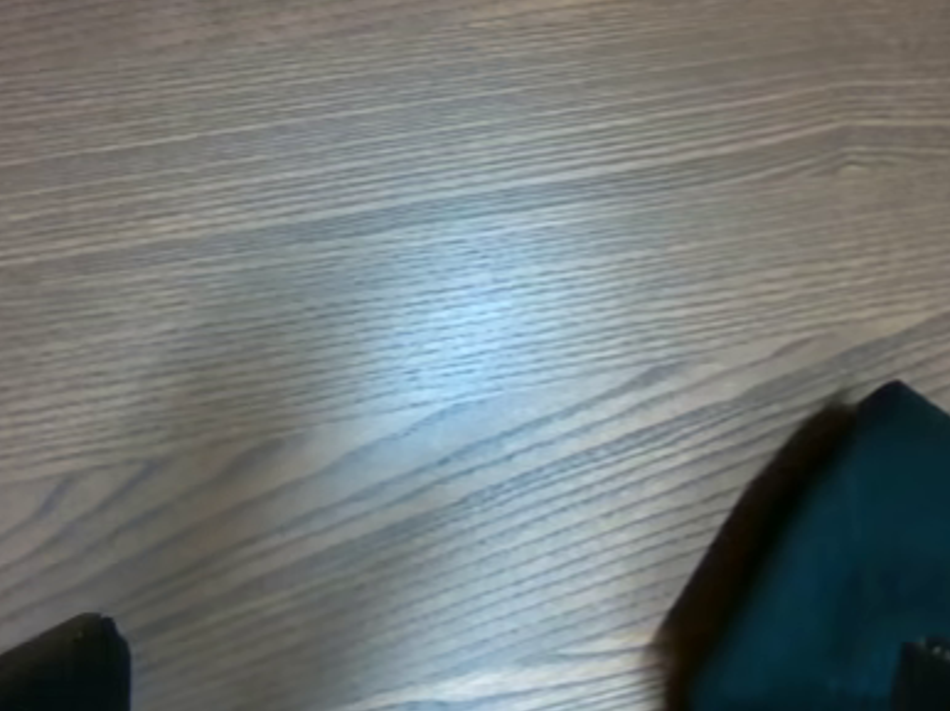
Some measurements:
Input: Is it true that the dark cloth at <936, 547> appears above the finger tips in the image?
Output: Yes.
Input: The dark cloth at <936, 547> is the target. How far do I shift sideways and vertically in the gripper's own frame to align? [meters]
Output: It's 0.185 m to the right and 0.148 m down.
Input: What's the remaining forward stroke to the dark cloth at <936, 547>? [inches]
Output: Estimated 8.3 in.
